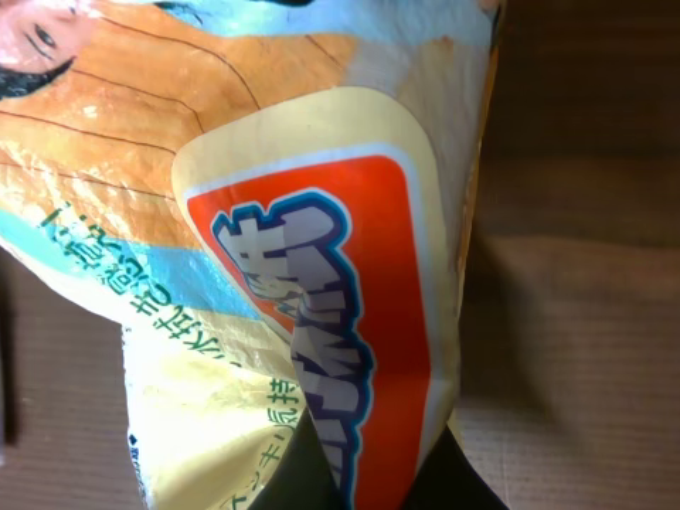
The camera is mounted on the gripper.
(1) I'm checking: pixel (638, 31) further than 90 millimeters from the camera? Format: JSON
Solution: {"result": true}
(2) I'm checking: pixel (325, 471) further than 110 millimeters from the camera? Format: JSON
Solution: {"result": false}
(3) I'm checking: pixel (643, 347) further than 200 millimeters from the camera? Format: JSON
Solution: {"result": false}
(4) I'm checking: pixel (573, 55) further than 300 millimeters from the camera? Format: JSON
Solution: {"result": false}
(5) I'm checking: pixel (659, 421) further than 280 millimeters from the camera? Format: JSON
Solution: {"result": false}
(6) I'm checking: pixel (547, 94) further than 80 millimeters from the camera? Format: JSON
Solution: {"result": true}
